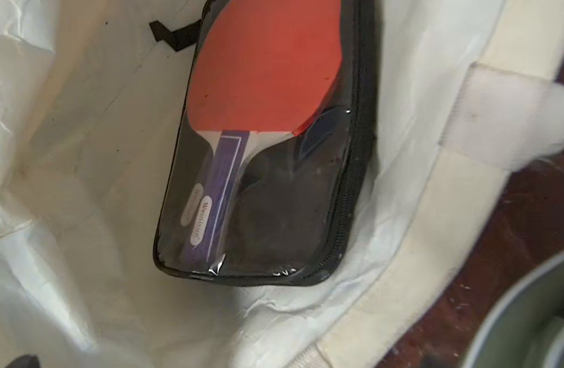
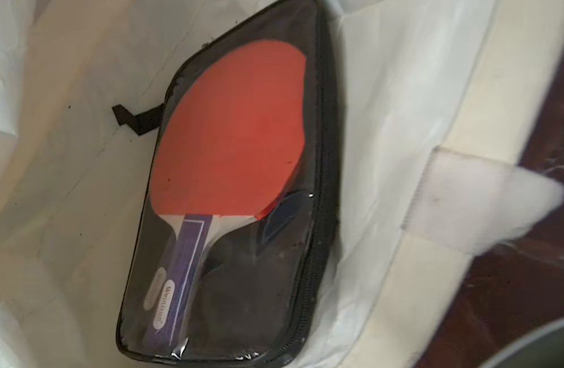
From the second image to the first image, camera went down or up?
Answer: down
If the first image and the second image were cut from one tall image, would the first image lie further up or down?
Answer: down
